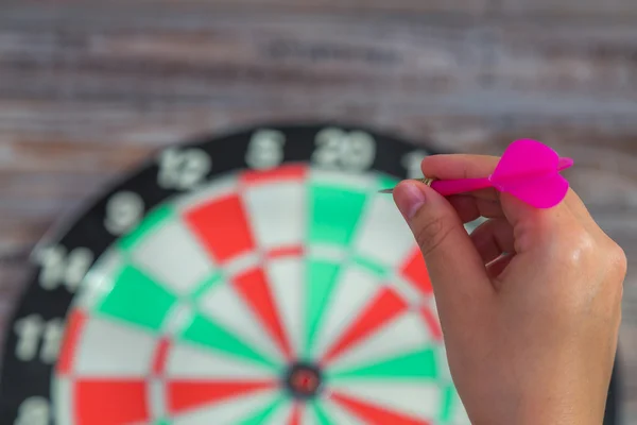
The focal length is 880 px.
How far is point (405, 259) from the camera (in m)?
0.543
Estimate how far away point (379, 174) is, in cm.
55.1
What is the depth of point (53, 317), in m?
0.536
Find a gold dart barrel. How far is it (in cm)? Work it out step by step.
Location: (415, 180)
Edges: (378, 192), (435, 179)
Size in the image = sqrt((435 - 378)^2 + (192 - 179)^2) = 58 px
Actual size: about 2.7 cm
Depth = focal length * actual size / size in the image = 880 * 2.7 / 58 = 41.0 cm
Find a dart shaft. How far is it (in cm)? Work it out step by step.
Location: (460, 185)
Edges: (431, 187), (491, 183)
Size in the image = sqrt((491 - 431)^2 + (187 - 183)^2) = 60 px
Actual size: about 2.6 cm
Depth = focal length * actual size / size in the image = 880 * 2.6 / 60 = 38.1 cm
